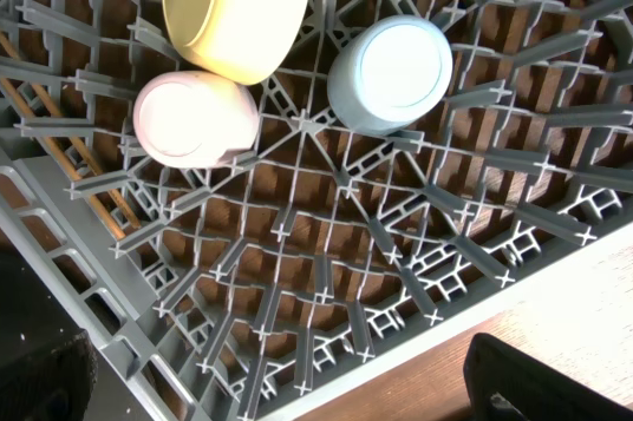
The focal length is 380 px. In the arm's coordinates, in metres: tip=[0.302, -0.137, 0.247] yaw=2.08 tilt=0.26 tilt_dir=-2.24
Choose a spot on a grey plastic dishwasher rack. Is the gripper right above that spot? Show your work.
Grey plastic dishwasher rack: pixel (157, 337)
Where the gripper would land: (304, 198)
Offset right in the picture ≈ -0.124 m
Offset up in the picture ≈ -0.118 m
Picture right, in the arm's axes = (cos(yaw), sin(yaw)) = (cos(2.08), sin(2.08)) = (-0.487, 0.873)
Picture up, in the arm's axes = (-sin(yaw), cos(yaw)) = (-0.873, -0.487)
Move = offset right * picture right + offset up * picture up = -0.124 * (-0.487, 0.873) + (-0.118) * (-0.873, -0.487) = (0.163, -0.051) m
Goal = tip + move = (0.302, -0.137) + (0.163, -0.051) = (0.465, -0.188) m
Distance to move = sqrt(0.163^2 + (-0.051)^2) = 0.171 m
Lined up (within 0.02 m)? 0.171 >= 0.02, so no
